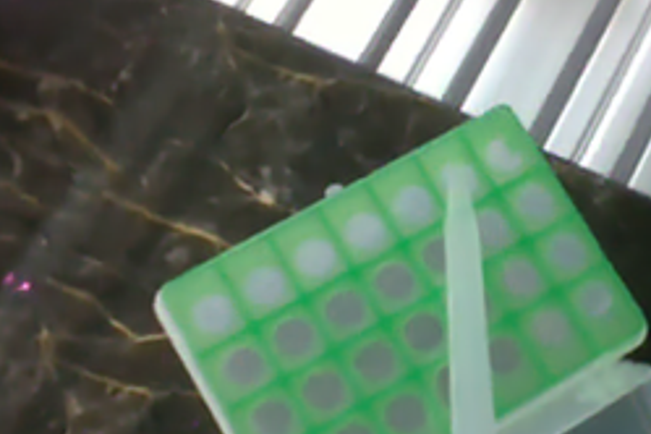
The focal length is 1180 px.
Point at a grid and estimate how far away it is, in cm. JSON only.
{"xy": [301, 320], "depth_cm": 34.6}
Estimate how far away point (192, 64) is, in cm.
50.1
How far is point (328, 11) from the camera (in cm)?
51.5
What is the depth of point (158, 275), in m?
0.476
